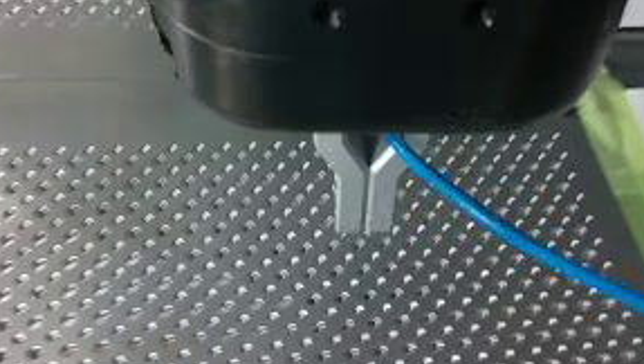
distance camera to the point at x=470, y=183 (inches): 21
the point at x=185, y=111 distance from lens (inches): 21
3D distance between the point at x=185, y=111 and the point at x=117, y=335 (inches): 7
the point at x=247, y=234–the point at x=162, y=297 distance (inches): 3
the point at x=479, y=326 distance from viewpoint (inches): 19
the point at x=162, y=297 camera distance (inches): 18
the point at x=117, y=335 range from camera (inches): 17
